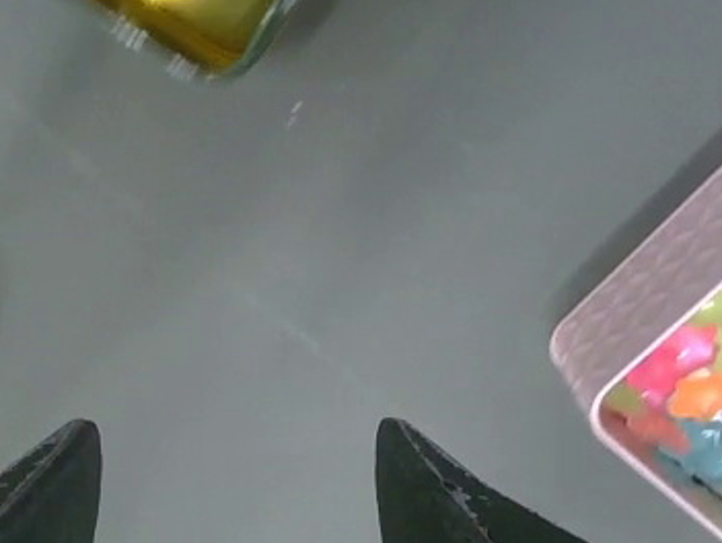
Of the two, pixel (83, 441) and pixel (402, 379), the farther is pixel (402, 379).
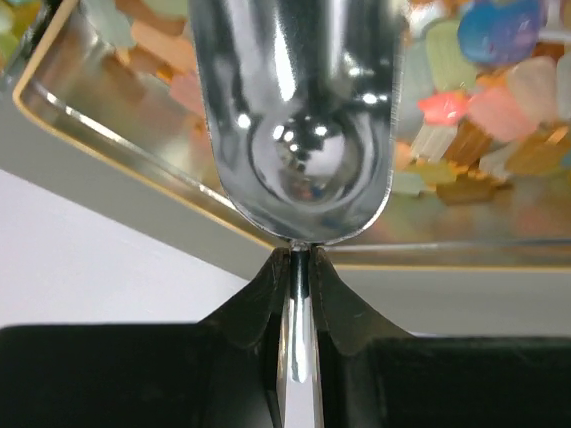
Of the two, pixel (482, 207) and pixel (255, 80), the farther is pixel (482, 207).
